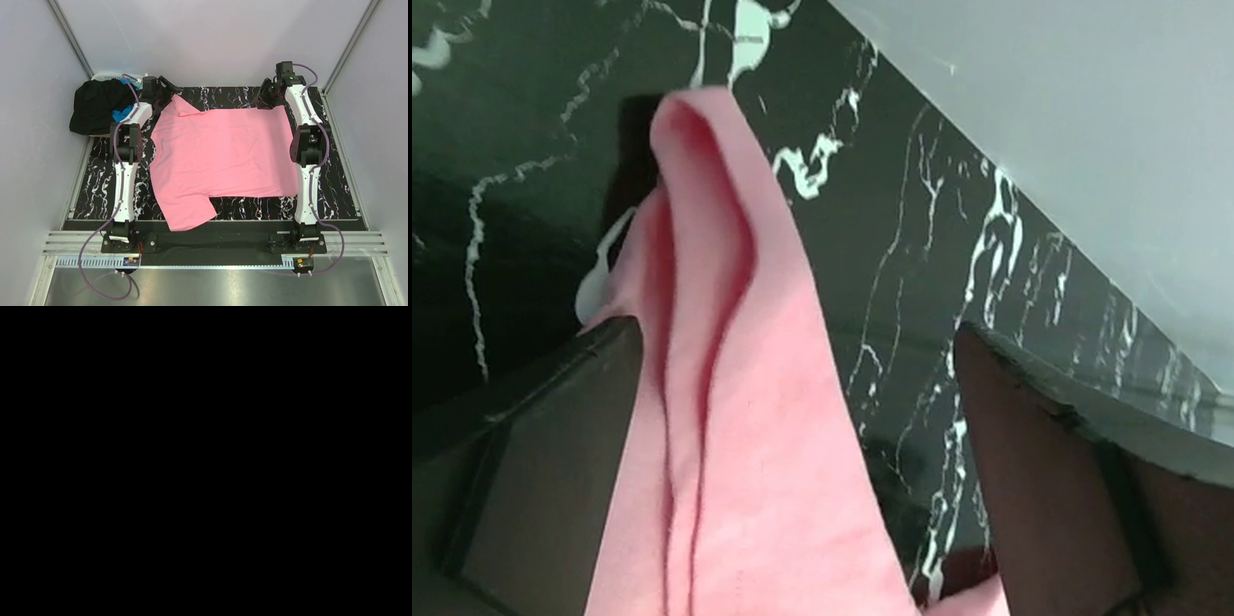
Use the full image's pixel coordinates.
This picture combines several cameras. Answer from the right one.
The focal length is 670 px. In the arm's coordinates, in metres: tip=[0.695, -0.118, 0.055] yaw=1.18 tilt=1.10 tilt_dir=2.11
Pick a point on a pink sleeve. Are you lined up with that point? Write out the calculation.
Pink sleeve: at (752, 439)
Where the gripper would land, going straight down: (735, 331)
Error right in the image ≈ 0.008 m
Error up in the image ≈ -0.029 m
Image right, in the arm's axes = (cos(yaw), sin(yaw)) = (cos(1.18), sin(1.18)) = (0.381, 0.925)
Image up, in the arm's axes = (-sin(yaw), cos(yaw)) = (-0.925, 0.381)
Move = error right × image right + error up × image up = 0.008 × (0.381, 0.925) + (-0.029) × (-0.925, 0.381) = (0.030, -0.004) m
Target = tip + move = (0.695, -0.118) + (0.030, -0.004) = (0.725, -0.122) m
Length of the move = √(0.030² + (-0.004)²) = 0.030 m
Lined up (within 0.02 m)? 0.030 ≥ 0.02, so no
